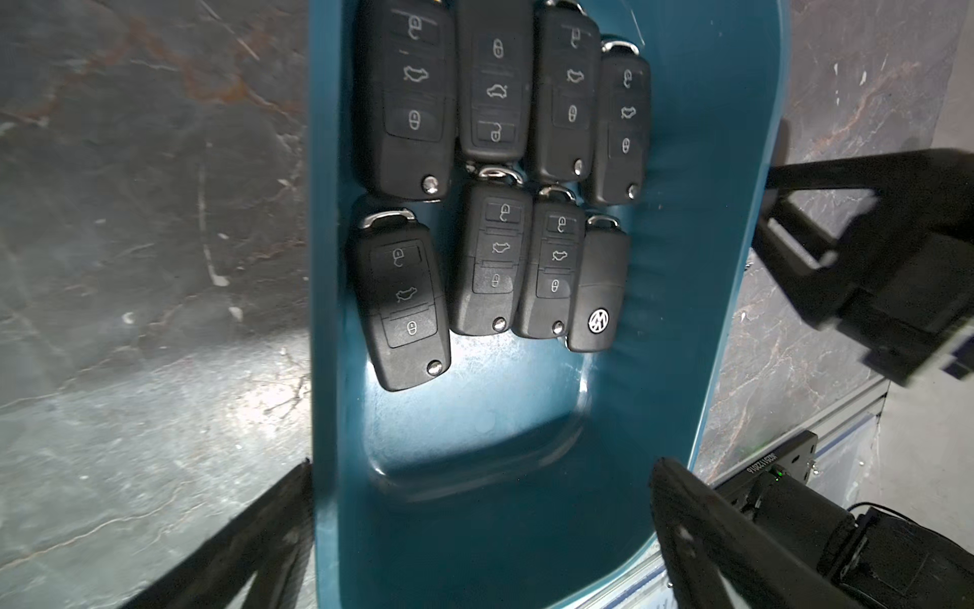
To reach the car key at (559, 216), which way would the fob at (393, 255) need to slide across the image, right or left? right
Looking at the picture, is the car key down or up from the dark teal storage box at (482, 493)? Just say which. up
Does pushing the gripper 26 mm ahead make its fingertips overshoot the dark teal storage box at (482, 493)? no
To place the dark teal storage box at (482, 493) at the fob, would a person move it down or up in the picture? up
